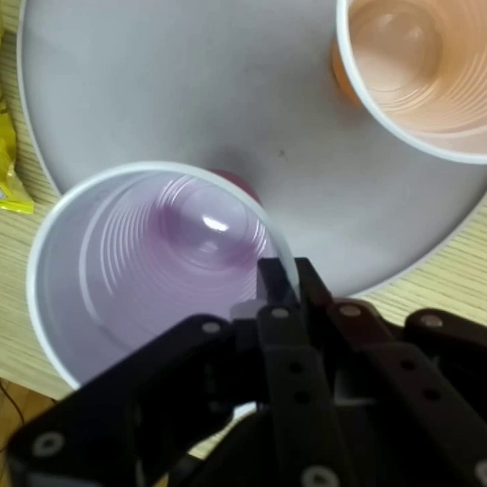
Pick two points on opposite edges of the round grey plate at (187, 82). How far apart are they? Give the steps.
Physical span ≈ 26.5 cm
Edge pixels: (19, 29), (479, 201)
Span in the image = √((479 - 19)² + (201 - 29)²) = 491 px
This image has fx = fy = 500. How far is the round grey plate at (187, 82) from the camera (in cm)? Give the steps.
Depth = focal length · physical span / span in the image = 500 · 26.5 / 491 = 27.0 cm
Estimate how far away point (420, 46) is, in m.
0.253
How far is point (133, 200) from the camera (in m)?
0.210
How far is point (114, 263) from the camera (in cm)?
20.7
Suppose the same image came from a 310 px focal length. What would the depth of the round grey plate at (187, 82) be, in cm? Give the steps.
Depth = focal length · physical span / span in the image = 310 · 26.5 / 491 = 16.7 cm
